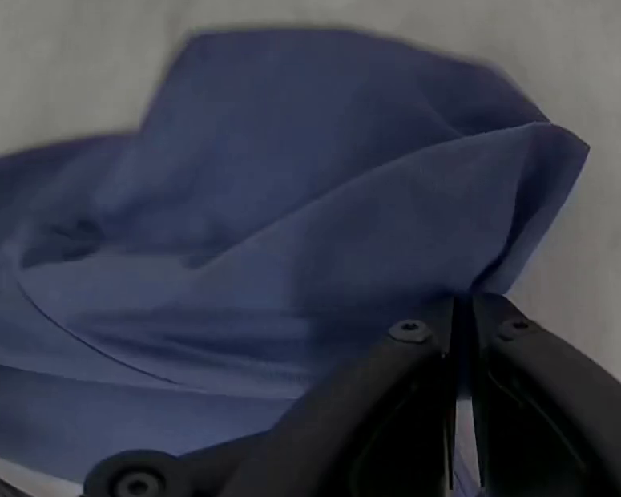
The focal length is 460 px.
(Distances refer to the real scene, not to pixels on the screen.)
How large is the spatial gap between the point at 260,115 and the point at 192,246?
6.9 cm

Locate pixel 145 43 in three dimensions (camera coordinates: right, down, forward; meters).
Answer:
(-0.104, -0.109, 0.246)

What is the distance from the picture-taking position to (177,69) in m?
0.23

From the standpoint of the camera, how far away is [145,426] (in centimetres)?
22.2

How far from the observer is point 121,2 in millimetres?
263

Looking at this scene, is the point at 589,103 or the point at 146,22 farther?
the point at 146,22

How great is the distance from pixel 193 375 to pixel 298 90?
14.0 centimetres

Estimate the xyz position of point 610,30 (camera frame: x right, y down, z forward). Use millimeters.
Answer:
(141, -101, 165)

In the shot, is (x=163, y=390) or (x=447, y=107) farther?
(x=163, y=390)

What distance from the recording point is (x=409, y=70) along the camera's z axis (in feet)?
0.62

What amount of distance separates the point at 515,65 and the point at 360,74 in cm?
7.3

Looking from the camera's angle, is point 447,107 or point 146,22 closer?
point 447,107

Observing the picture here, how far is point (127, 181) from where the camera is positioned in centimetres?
22.9

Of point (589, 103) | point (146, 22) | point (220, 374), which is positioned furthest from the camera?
point (146, 22)

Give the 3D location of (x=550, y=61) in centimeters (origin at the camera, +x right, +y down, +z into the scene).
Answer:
(10.7, -8.3, 17.3)

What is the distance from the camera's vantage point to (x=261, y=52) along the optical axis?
218mm

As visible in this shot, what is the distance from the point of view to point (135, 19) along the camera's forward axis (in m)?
0.25

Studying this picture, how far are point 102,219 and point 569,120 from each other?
0.24 metres

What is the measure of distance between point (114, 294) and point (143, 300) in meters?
0.02

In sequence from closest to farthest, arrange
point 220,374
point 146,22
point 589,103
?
point 589,103, point 220,374, point 146,22

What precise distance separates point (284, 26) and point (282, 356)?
158mm

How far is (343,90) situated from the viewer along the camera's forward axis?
0.20 meters

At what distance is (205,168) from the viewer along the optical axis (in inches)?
8.56
